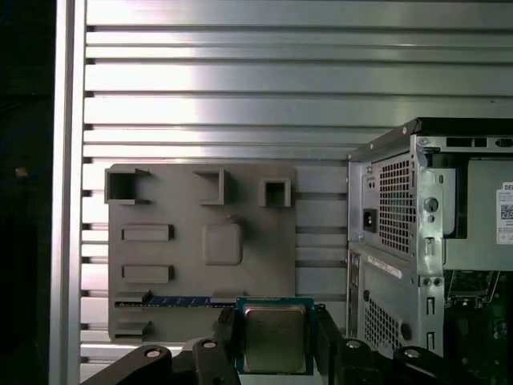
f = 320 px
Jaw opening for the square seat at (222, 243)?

2.8 cm

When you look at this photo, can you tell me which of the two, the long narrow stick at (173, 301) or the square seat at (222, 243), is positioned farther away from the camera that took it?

the long narrow stick

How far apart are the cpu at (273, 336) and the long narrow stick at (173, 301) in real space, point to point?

23.4 cm

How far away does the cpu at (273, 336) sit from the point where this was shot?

14.8 cm

